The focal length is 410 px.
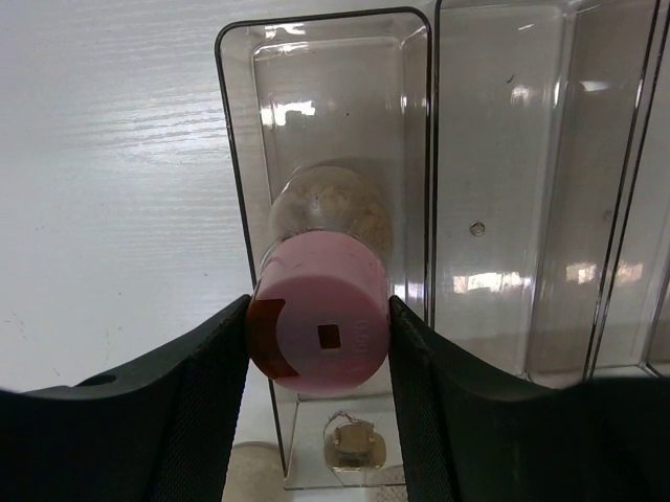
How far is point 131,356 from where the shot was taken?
0.266 metres

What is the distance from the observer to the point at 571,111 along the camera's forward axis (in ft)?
0.700

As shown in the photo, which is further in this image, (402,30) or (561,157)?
(561,157)

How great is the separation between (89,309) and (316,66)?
0.198m

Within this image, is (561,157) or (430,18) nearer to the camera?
(430,18)

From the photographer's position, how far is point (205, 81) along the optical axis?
20.5cm

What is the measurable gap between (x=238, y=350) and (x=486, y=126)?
0.172 m

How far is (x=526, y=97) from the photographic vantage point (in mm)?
211

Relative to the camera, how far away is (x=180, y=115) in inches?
8.30

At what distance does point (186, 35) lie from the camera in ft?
0.647

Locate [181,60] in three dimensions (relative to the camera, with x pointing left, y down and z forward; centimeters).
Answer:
(7.6, -9.6, 20.1)

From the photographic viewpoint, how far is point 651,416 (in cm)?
3.2

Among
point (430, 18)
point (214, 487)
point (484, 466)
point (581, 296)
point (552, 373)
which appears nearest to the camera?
point (484, 466)

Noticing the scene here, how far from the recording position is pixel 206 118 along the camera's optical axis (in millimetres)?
212

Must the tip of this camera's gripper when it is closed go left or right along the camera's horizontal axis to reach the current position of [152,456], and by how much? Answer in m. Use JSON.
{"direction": "left", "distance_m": 0.025}

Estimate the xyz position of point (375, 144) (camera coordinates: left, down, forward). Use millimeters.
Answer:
(-21, -58, 218)

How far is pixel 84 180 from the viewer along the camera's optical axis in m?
0.223

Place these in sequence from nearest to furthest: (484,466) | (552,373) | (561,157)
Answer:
(484,466) → (561,157) → (552,373)

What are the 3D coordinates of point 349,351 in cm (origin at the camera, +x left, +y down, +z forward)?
(-0.4, 3.0, 12.7)

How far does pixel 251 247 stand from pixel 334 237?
112mm

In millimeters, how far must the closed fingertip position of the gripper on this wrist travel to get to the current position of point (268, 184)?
99

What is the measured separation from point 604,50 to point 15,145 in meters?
0.307

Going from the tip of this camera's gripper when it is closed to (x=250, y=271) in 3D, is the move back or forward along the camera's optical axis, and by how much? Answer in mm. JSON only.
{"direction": "forward", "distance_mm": 95}

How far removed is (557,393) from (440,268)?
211 mm

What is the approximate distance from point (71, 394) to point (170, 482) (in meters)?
0.029

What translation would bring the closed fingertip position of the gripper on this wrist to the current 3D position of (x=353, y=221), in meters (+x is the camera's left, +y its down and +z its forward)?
(-0.014, -0.032, 0.039)

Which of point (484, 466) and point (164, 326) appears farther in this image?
point (164, 326)
